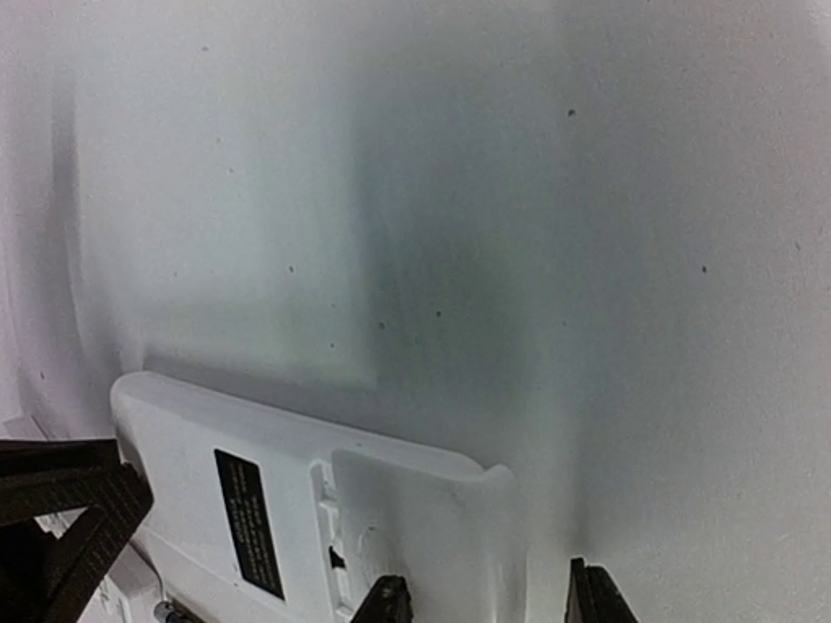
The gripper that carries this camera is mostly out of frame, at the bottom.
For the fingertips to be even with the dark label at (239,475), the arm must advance 1.1 in.
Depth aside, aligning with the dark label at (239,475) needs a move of 2.2 in to the left and 0.2 in up.
